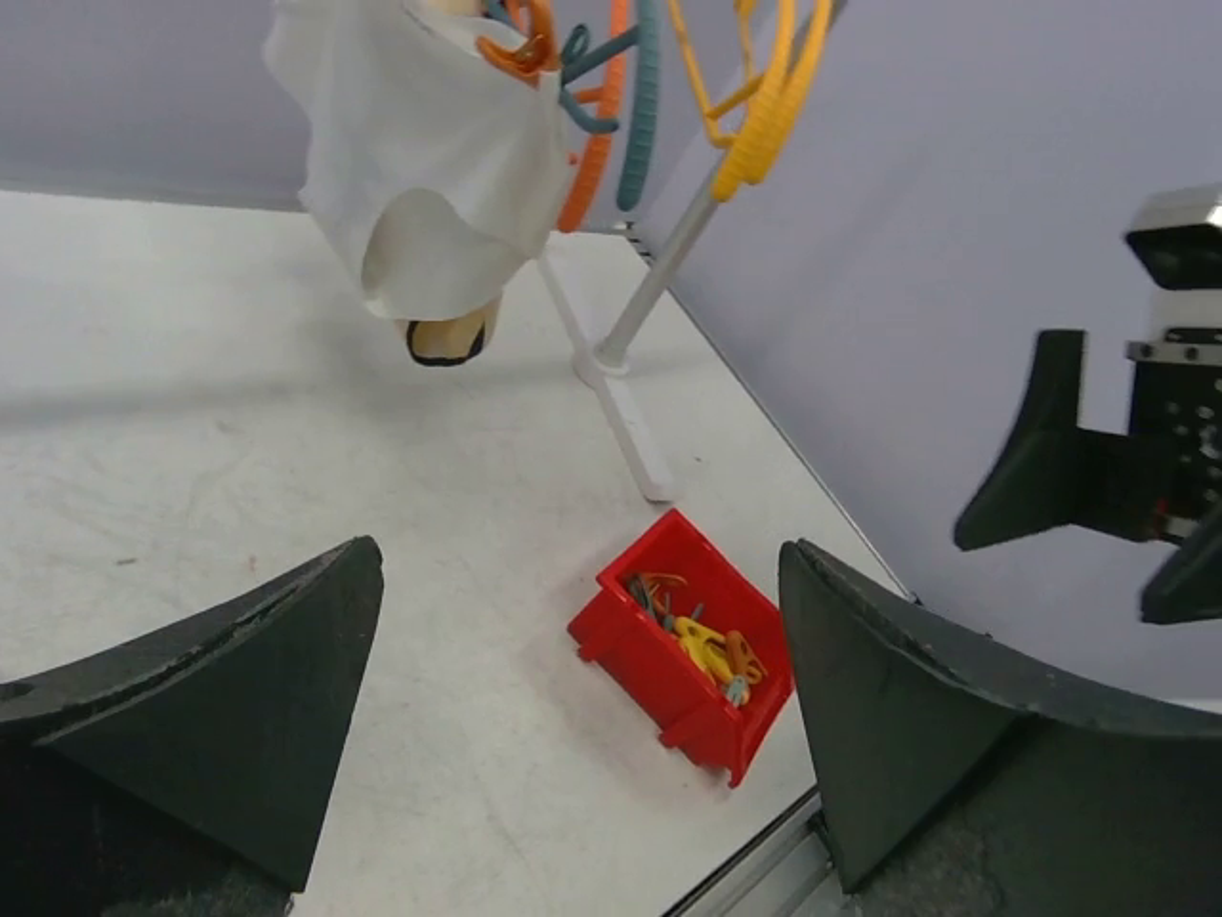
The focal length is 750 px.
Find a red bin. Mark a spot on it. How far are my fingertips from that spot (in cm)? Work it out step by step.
Where the fingertips would meet: at (581, 554), depth ~ 14.9 cm
Red bin: at (617, 635), depth ~ 55.2 cm
Forward = object depth - fingertip depth = 55.2 - 14.9 = 40.3 cm
Right of the fingertips ~ 1.3 cm
Down from the fingertips ~ 10.6 cm
Straight-line distance = sqrt(forward**2 + right**2 + down**2) = sqrt(40.3**2 + 1.3**2 + 10.6**2) = 41.7 cm
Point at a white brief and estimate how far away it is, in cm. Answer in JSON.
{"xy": [440, 172], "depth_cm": 40.4}
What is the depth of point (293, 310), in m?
0.66
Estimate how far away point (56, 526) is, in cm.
45.0
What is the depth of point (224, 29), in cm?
60.8
